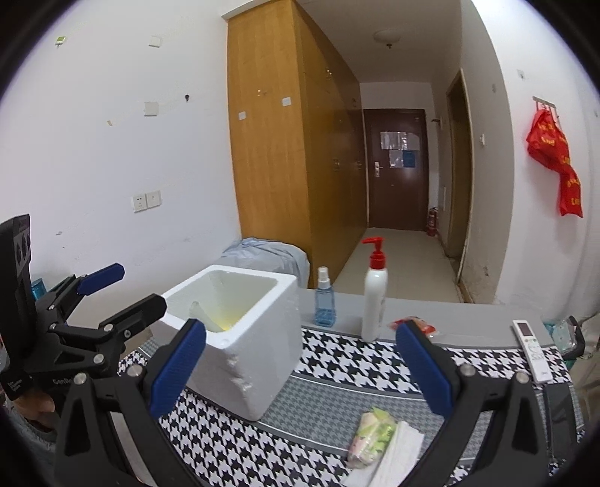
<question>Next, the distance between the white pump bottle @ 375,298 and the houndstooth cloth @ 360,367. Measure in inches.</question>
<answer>5in</answer>
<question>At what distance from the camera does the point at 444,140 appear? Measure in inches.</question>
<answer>92in</answer>
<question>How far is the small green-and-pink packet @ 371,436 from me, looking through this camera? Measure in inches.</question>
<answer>8in</answer>
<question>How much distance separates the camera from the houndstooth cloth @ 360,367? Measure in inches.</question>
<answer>14in</answer>
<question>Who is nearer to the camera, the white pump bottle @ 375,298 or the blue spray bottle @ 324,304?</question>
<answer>the white pump bottle</answer>
